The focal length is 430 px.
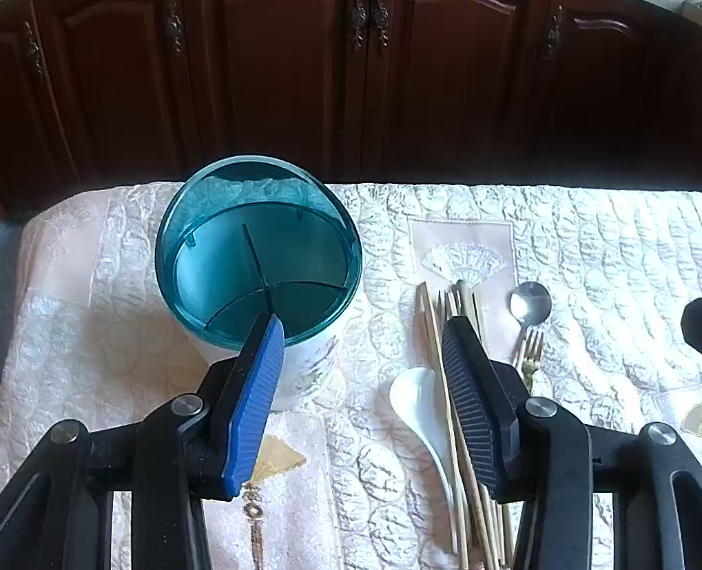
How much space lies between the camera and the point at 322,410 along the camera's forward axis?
305 millimetres

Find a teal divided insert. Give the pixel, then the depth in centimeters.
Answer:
[257,259], 26.2 centimeters

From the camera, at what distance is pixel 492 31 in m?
0.76

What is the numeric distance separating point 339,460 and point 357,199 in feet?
0.73

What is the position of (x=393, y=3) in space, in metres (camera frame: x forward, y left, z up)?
(0.719, -0.084, 0.566)

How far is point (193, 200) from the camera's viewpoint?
25.2 centimetres

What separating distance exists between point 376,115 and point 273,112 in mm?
239

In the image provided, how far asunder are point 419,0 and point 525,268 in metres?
0.65

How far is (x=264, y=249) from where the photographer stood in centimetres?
28.6

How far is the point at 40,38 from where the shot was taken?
2.234ft

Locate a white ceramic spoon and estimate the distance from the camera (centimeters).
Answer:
[429, 418], 29.8 centimeters

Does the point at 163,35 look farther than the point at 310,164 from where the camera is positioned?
No

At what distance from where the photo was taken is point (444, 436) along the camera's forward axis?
28.9 cm

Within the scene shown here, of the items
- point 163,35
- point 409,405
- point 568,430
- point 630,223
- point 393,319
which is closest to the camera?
point 568,430

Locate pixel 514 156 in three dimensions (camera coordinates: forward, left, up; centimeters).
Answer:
(101.5, -43.0, 32.7)

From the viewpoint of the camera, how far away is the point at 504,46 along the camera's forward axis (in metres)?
0.79

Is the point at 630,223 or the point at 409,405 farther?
the point at 630,223

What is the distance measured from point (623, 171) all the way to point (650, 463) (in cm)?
128.9

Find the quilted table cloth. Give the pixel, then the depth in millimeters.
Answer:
[608,259], 384 millimeters

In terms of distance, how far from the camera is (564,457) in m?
0.07
